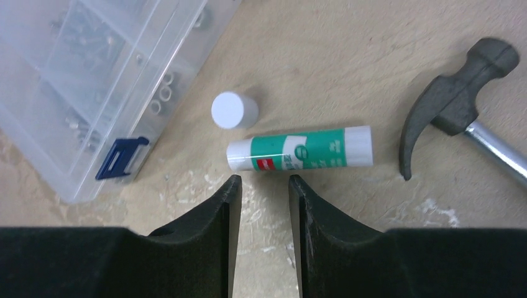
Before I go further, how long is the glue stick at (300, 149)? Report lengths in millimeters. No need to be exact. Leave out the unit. 74
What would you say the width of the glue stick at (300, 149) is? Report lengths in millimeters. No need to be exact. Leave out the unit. 18
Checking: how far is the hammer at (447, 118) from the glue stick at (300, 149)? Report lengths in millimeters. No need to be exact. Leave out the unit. 64
